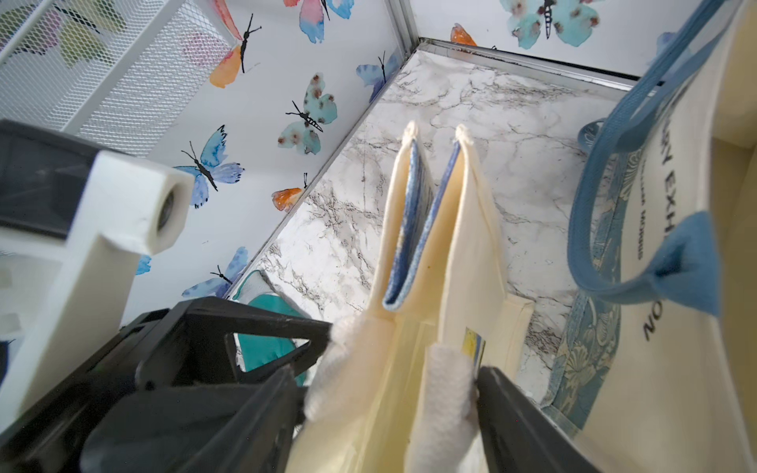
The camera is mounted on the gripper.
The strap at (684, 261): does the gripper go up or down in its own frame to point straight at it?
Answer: Up
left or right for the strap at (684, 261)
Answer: Right
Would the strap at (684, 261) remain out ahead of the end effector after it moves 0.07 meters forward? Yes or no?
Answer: No
